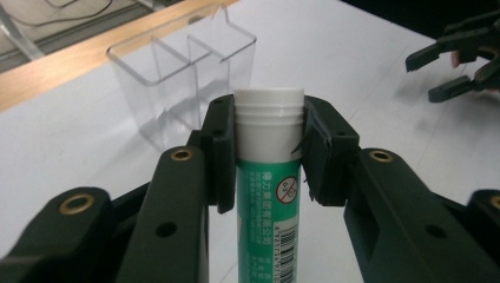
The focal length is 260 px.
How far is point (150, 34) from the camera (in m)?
0.224
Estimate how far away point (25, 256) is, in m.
0.044
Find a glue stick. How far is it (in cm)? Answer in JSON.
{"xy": [268, 107], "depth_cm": 8.0}
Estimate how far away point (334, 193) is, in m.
0.080
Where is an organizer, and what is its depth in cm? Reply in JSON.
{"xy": [183, 64], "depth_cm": 21.6}
